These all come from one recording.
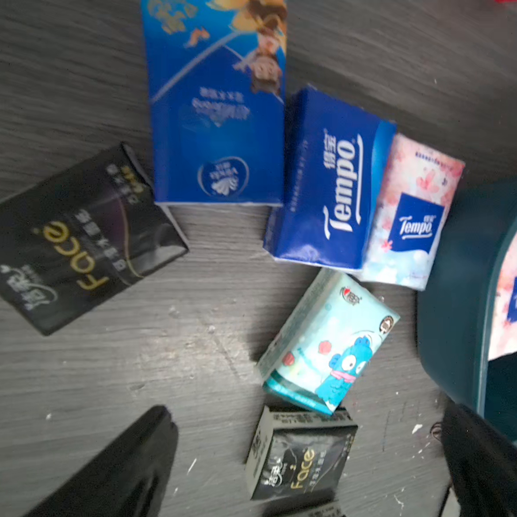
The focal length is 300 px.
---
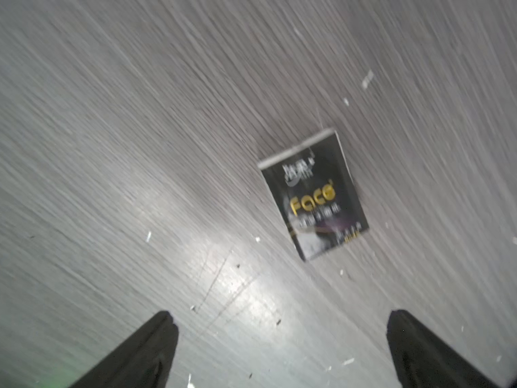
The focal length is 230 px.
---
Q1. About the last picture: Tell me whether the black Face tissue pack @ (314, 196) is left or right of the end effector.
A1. Right

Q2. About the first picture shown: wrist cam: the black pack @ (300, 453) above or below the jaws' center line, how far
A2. Down 90 millimetres

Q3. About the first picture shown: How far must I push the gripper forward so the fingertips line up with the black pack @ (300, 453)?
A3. 46 millimetres

